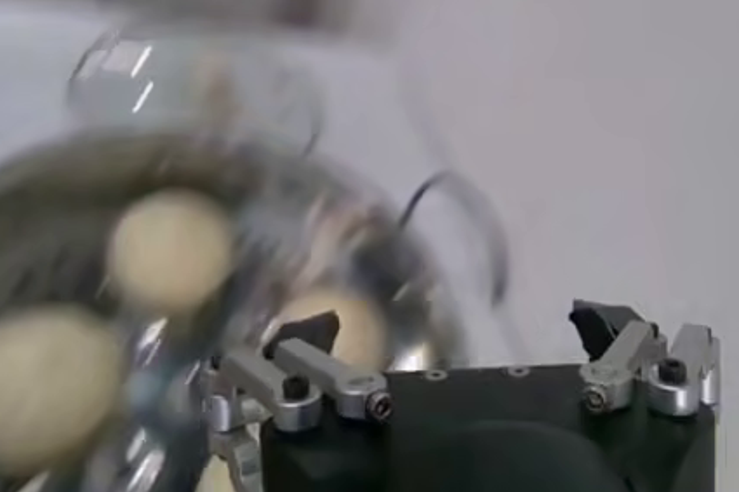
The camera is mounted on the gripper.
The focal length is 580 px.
Width of the baozi please. Answer in cm.
around 7.6 centimeters

So how far away from us is the baozi in this picture, in cm?
around 36.4 centimeters

